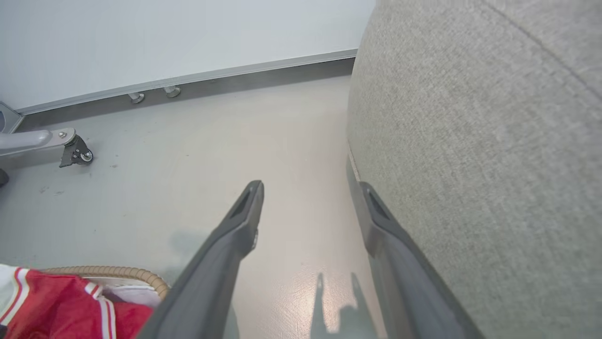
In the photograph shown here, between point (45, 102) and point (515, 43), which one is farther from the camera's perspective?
point (45, 102)

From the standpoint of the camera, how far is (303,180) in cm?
44.2

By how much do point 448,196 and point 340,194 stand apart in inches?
11.80

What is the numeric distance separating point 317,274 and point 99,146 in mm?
598

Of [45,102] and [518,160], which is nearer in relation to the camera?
[518,160]

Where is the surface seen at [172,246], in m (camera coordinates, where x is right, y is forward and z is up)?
(-0.226, 0.401, -0.138)

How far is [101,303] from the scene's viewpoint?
24.7 cm

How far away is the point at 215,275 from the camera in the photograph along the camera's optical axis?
0.064m

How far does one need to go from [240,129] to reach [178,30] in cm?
22.5

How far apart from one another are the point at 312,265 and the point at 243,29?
461 mm

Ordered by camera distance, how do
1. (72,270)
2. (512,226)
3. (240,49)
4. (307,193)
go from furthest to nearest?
(240,49), (307,193), (72,270), (512,226)

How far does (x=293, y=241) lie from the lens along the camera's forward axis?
0.384 m

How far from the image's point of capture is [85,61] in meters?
0.469

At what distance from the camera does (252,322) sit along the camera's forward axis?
0.330 m

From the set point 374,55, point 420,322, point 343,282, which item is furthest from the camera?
point 343,282

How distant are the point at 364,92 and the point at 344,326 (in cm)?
30.6

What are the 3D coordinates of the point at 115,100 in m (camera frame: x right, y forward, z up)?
(-0.525, 0.636, 0.192)

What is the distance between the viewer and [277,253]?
1.236ft

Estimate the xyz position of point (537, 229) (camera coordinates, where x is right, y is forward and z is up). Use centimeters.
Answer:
(8.9, 8.3, -2.3)

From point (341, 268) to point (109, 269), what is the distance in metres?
0.294

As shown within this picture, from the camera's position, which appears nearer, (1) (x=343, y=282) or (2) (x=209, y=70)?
(1) (x=343, y=282)

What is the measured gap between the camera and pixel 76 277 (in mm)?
233

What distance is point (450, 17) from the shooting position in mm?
129
